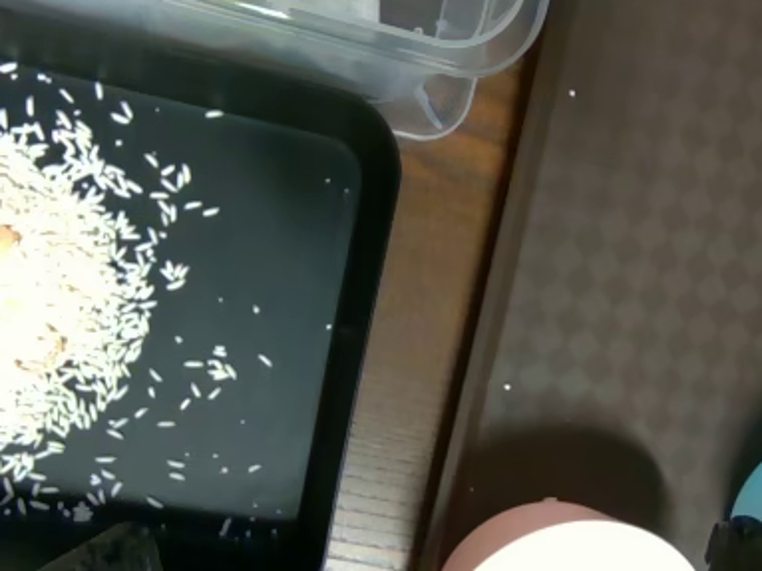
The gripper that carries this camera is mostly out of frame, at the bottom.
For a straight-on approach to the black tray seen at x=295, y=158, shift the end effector 5.2 cm to the left and 2.1 cm up.
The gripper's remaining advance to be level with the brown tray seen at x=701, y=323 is 19.0 cm.
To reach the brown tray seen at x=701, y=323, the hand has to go right.
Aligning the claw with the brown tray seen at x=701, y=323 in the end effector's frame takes 12.2 cm to the right and 5.4 cm down.
